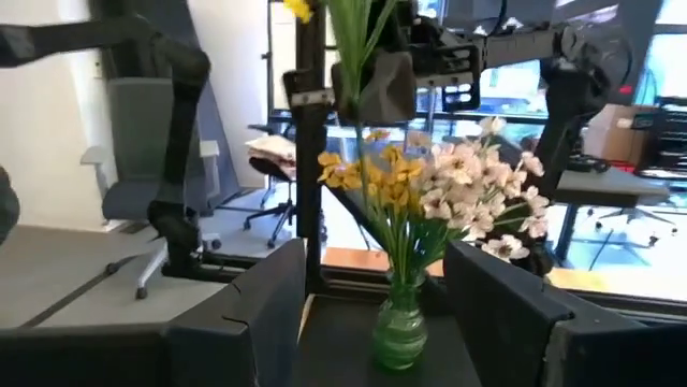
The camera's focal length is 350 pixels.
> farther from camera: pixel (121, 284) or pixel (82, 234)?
pixel (82, 234)
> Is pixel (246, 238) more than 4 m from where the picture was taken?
No
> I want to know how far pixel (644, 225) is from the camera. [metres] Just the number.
3.03
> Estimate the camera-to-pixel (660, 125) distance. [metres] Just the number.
1.81
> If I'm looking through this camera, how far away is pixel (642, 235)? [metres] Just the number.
2.94
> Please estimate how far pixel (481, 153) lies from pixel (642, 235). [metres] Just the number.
3.54
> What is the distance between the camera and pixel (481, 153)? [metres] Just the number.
0.34
